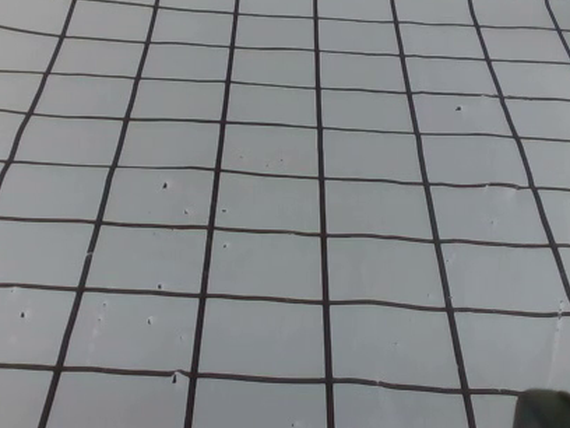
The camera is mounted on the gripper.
How far is the surface at (106, 45) to the surface at (429, 162)?
Answer:
I'd say 19.5 cm.
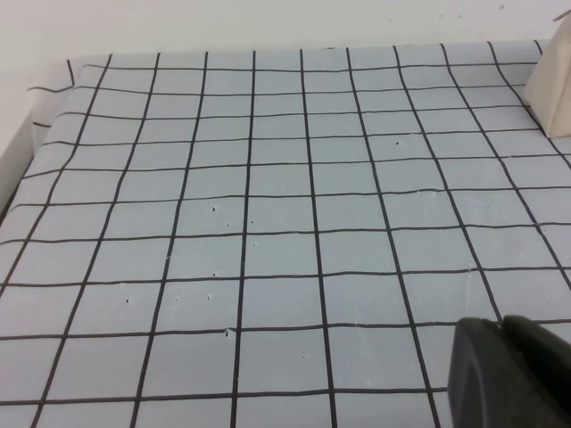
How far is the surface at (144, 395) to the surface at (217, 323)?
Answer:
I'd say 5.5 cm.
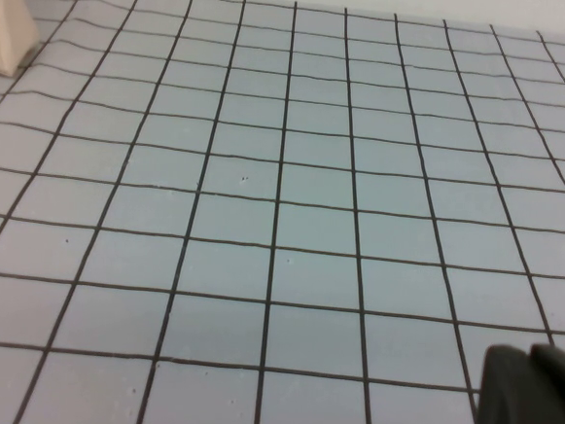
How far is the surface at (259, 253) to the surface at (550, 242)?
Answer:
I'd say 22.1 cm.
